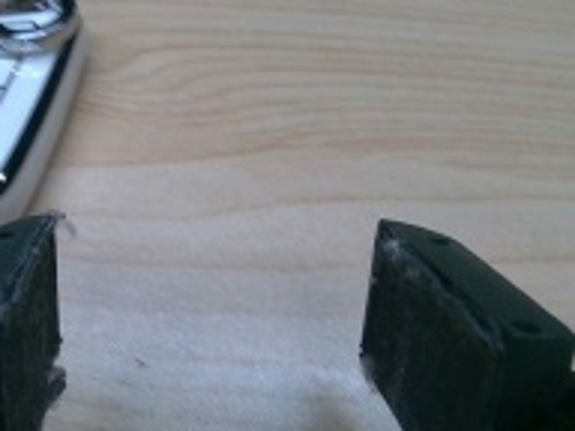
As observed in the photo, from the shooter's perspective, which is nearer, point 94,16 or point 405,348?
point 405,348

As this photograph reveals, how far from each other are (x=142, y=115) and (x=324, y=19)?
0.060 m

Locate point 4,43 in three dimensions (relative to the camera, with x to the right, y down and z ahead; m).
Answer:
(-0.064, -0.040, 0.141)

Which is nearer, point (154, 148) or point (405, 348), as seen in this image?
point (405, 348)

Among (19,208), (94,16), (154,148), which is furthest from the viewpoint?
(94,16)

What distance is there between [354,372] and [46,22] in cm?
10.2

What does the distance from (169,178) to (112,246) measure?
22 mm

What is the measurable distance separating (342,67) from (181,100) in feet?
0.141

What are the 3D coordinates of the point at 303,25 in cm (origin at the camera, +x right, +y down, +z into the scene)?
(0.3, -5.1, 18.3)

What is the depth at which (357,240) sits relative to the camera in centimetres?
14.3

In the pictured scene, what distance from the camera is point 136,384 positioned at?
0.385 ft

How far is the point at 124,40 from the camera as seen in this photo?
0.564ft

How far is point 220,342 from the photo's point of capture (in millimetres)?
125

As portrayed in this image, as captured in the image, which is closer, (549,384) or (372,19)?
(549,384)

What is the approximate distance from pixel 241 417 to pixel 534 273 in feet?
0.224

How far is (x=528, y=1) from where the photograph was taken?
198 millimetres

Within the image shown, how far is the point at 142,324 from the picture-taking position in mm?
125

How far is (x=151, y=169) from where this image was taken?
0.485ft

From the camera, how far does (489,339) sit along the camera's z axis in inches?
2.94

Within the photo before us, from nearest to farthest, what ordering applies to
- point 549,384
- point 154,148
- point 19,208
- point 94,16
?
point 549,384 < point 19,208 < point 154,148 < point 94,16

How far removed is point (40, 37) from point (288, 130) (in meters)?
0.062

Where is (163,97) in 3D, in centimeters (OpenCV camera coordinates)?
(-3.1, -3.0, 16.1)

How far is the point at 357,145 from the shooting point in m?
0.159
